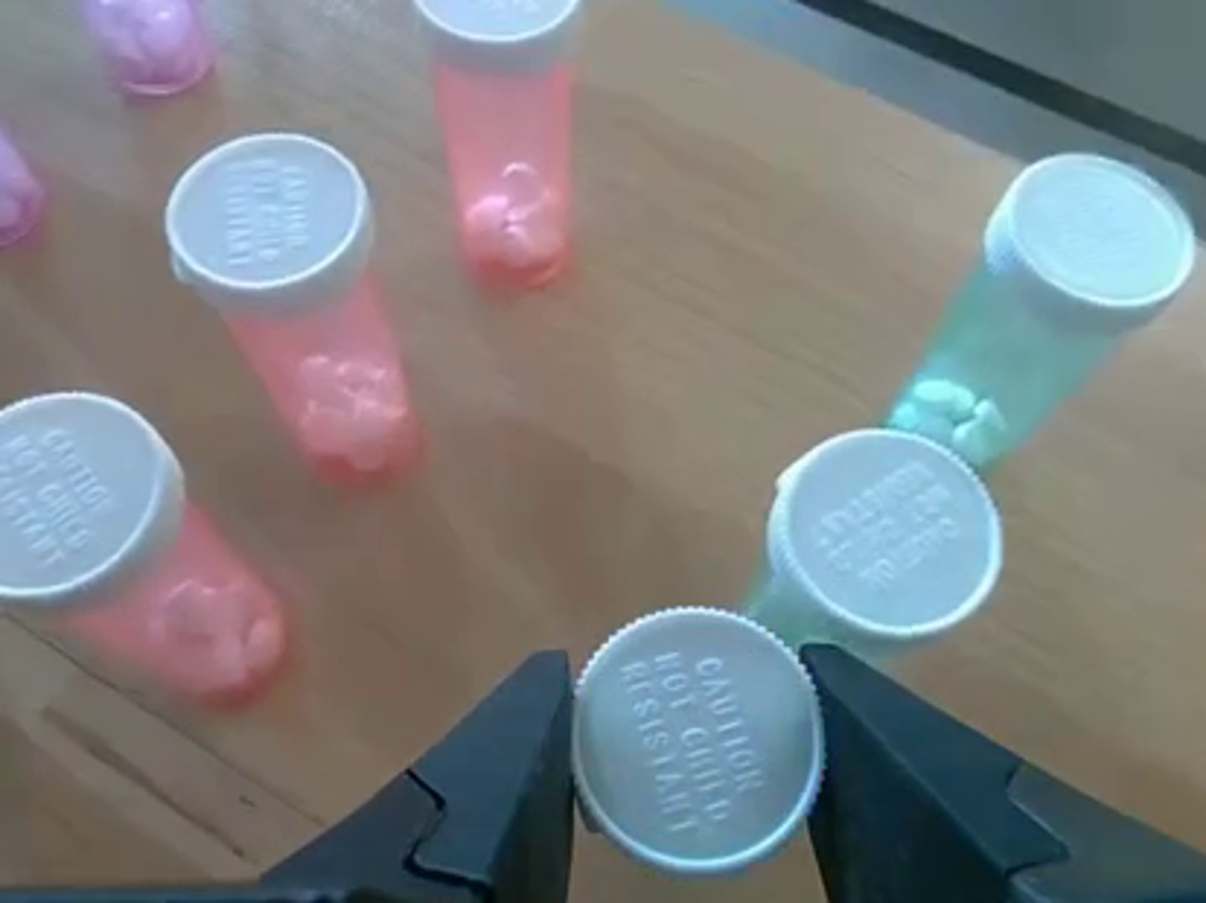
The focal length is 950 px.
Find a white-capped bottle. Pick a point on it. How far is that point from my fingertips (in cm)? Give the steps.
Where the fingertips would meet: pixel (696, 687), depth ~ 10.9 cm
White-capped bottle: pixel (700, 738), depth ~ 9.3 cm
Ahead = object depth - fingertip depth = 9.3 - 10.9 = -1.6 cm
Right of the fingertips ~ -0.1 cm
Down from the fingertips ~ 0.2 cm
Total distance = sqrt(ahead**2 + right**2 + down**2) = sqrt((-1.6)**2 + (-0.1)**2 + 0.2**2) = 1.6 cm
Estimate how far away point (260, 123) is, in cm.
21.3
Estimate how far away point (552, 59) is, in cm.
14.7
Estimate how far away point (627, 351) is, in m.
0.193
